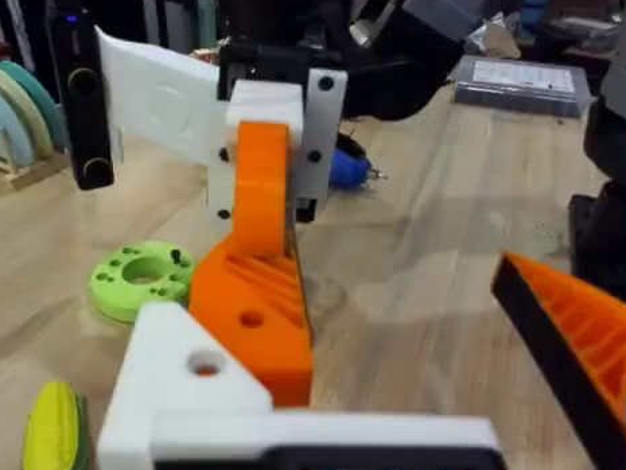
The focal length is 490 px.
**Say the depth of point <30, 178>. (in centimetres)**
54.3

**Which is farther out, point <446, 361> or point <238, 151>?**
point <446, 361>

**What depth would a depth sensor at the camera report for point <358, 279>? (in centimetres)**
44.4

**How far does the camera sit from point <516, 434>? (in centimetres)**
32.8

**Estimate depth: point <209, 85>. (in centimetres)**
26.3

**Point <319, 240>: less than 26cm from camera?**
no

**What is the true 3D distance from point <238, 151> to point <516, 434>? (in centimetres)**
26.8

